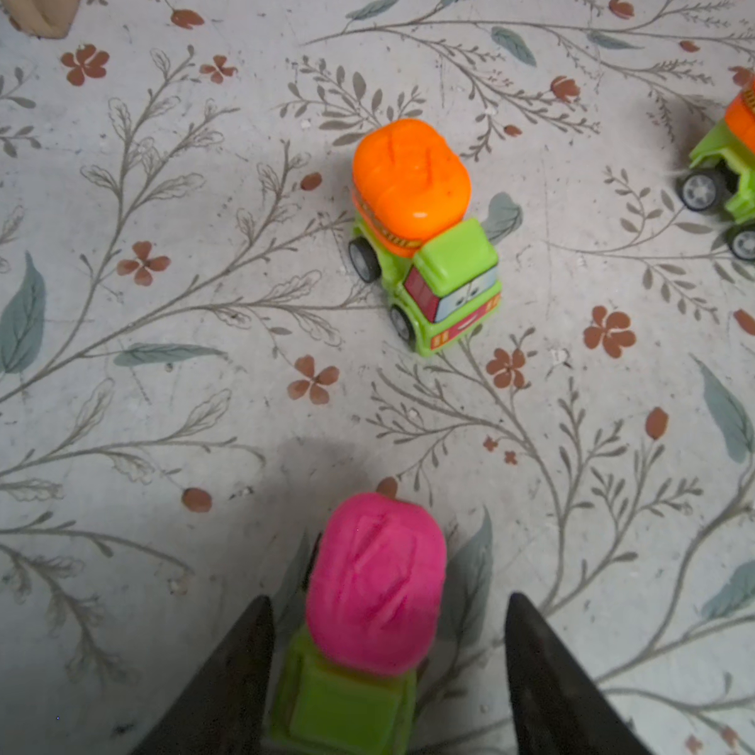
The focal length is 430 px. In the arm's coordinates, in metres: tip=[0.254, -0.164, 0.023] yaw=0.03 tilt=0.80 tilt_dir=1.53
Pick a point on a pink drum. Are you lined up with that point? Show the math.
Pink drum: pixel (375, 582)
Spot straight below the gripper: (384, 623)
Offset right in the image ≈ -0.003 m
Offset up in the image ≈ 0.009 m
Image right, in the arm's axes = (cos(yaw), sin(yaw)) = (cos(0.03), sin(0.03)) = (1.000, 0.030)
Image up, in the arm's axes = (-sin(yaw), cos(yaw)) = (-0.030, 1.000)
Move = offset right × image right + offset up × image up = -0.003 × (1.000, 0.030) + 0.009 × (-0.030, 1.000) = (-0.003, 0.009) m
New position = tip + move = (0.254, -0.164) + (-0.003, 0.009) = (0.251, -0.155) m
Length of the move = √((-0.003)² + 0.009²) = 0.009 m
Lined up (within 0.02 m)? 0.009 < 0.02, so yes
